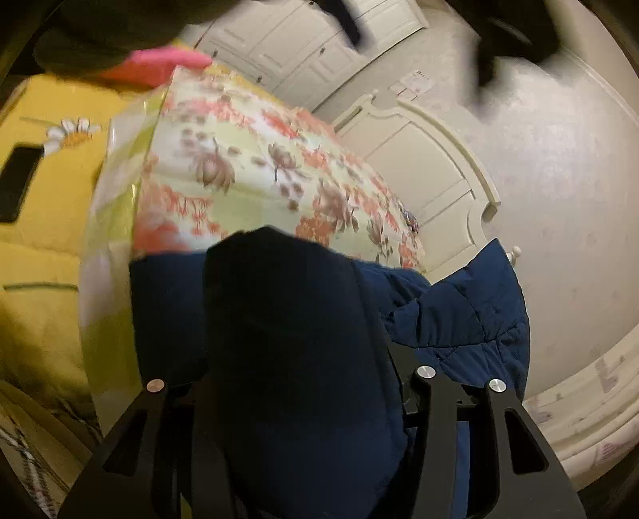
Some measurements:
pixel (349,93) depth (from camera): 173.8 centimetres
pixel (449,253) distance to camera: 116.2 centimetres
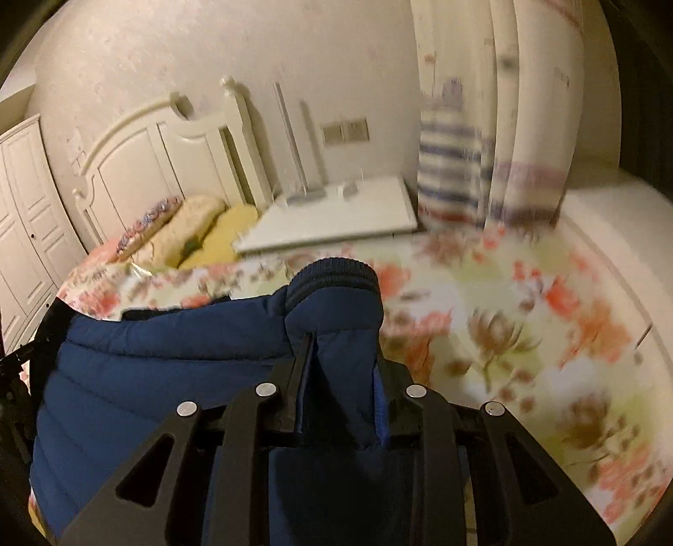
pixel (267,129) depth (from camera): 87.0 centimetres
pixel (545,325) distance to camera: 18.0 centimetres
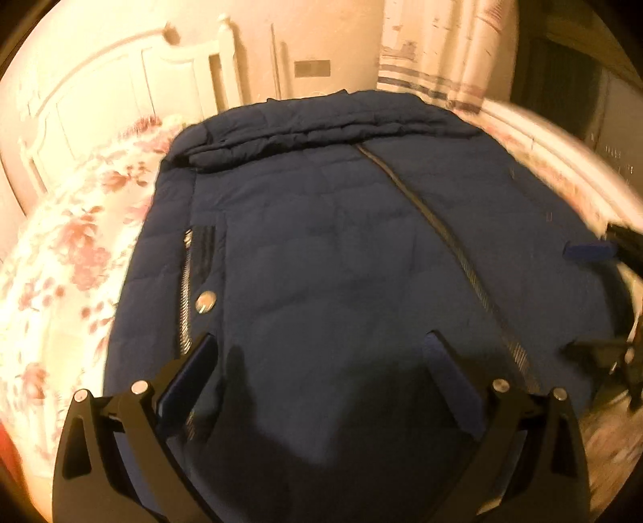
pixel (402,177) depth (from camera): 23.3 centimetres
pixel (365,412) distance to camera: 10.0 centimetres
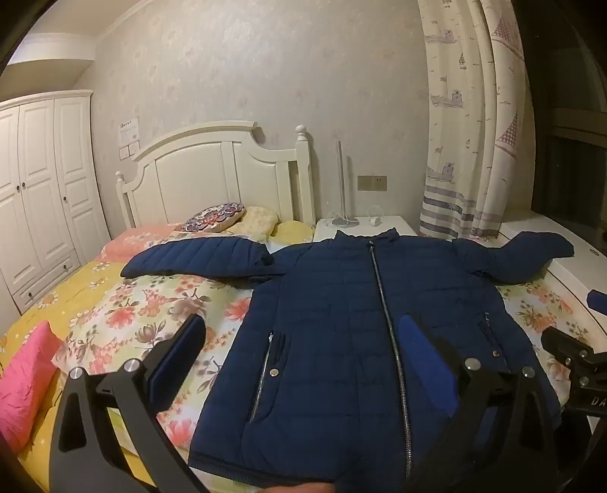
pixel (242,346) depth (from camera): 35.1 centimetres
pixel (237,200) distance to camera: 139.8 centimetres
